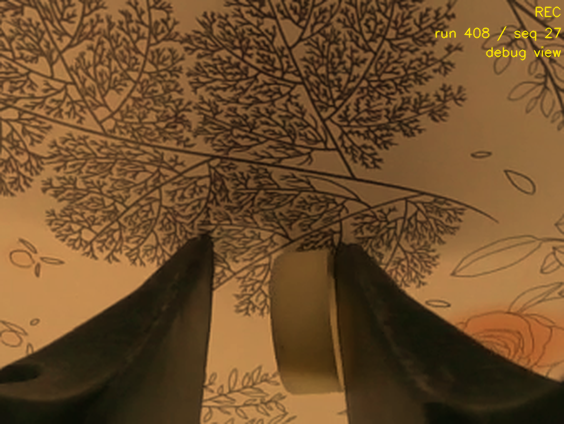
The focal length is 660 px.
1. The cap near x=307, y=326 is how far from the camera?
About 13.7 cm.
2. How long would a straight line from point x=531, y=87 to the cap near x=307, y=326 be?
About 6.5 cm.
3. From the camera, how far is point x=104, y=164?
About 13.8 cm.
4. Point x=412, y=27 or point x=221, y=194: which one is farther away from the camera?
Point x=221, y=194.
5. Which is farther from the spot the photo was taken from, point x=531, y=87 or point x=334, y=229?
Point x=334, y=229.
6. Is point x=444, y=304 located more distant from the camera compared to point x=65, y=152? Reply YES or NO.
YES.
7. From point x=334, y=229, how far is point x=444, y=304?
About 3.5 cm.
